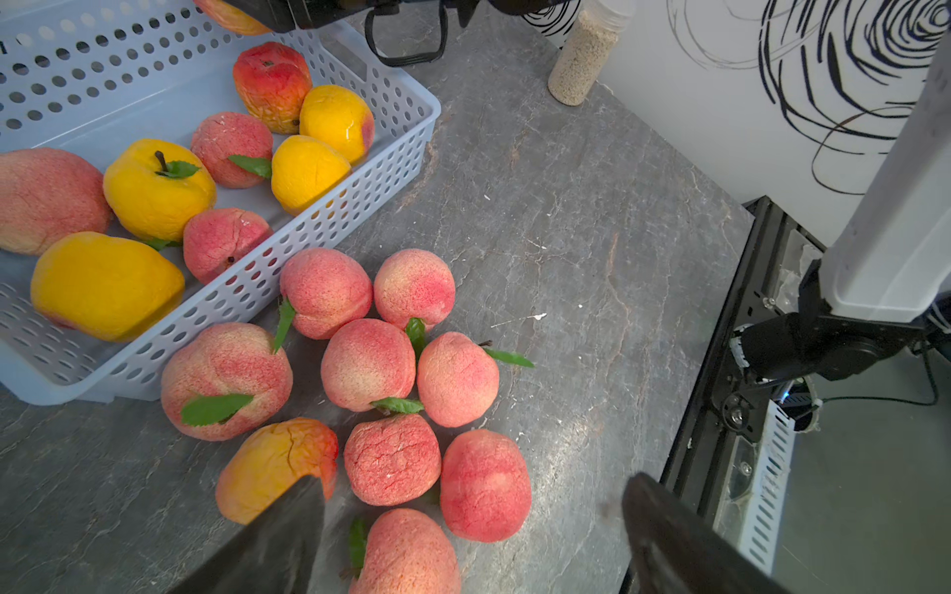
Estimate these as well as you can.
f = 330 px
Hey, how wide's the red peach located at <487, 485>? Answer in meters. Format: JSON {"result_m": 0.065}
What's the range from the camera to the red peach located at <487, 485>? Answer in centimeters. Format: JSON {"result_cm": 22.8}
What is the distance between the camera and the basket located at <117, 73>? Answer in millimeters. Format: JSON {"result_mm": 302}
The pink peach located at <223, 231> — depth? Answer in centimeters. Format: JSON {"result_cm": 25.0}
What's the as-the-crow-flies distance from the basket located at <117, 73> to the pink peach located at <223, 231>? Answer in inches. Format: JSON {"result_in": 8.1}
